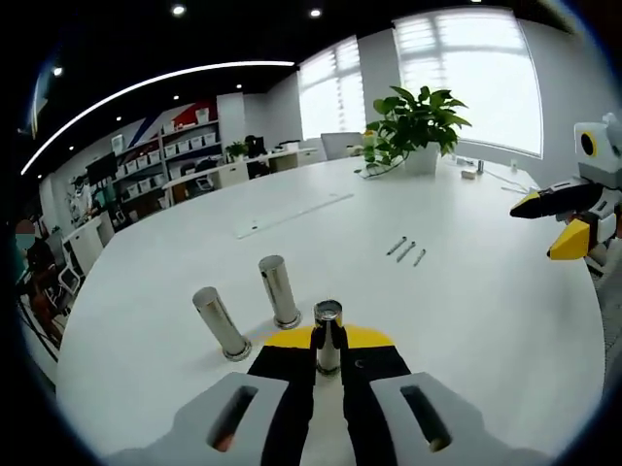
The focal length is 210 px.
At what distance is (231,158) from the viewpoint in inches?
116.85

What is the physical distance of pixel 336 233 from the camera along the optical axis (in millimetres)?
326

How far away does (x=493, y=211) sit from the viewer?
1.162 ft

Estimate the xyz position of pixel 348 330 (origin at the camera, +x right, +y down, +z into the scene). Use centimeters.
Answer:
(1.2, 4.8, 9.6)

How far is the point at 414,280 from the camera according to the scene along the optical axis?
0.21m

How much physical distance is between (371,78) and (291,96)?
247.8 centimetres

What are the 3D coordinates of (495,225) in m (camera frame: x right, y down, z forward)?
(0.328, -0.021, 0.294)

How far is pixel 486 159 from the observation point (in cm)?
162.5

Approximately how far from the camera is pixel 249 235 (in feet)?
1.15

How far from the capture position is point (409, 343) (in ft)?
0.46

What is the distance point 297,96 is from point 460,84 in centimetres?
352.4

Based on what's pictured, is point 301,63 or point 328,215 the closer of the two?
point 328,215

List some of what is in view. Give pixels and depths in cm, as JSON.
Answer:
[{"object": "held pin", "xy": [328, 331], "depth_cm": 10.0}]

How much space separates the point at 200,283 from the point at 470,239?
0.40 metres

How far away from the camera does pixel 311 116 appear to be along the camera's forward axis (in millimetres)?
3824

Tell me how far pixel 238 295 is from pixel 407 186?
1.724 ft

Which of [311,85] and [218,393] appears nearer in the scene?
[218,393]

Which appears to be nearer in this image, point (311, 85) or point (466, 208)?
point (466, 208)
